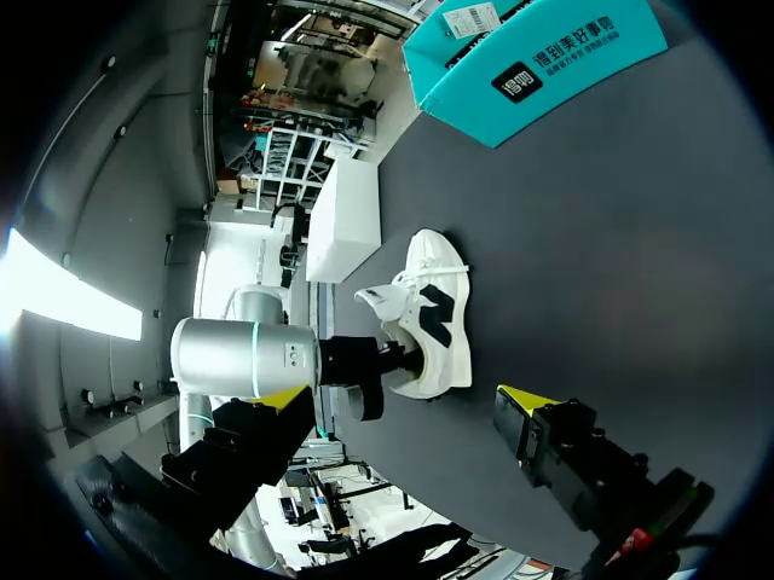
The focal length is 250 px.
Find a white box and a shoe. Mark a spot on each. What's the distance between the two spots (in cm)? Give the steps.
White box: at (345, 228), depth ~ 64.2 cm
Shoe: at (420, 308), depth ~ 37.8 cm
Offset across the image ~ 26.8 cm
Depth offset = 64.2 - 37.8 = 26.4 cm
Distance = sqrt(offset across the image**2 + depth offset**2) = sqrt(26.8**2 + 26.4**2) = 37.6 cm
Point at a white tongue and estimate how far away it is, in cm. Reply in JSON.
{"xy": [388, 299], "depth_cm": 37.8}
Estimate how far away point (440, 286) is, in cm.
39.8
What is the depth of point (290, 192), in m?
4.298
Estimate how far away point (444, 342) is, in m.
0.375
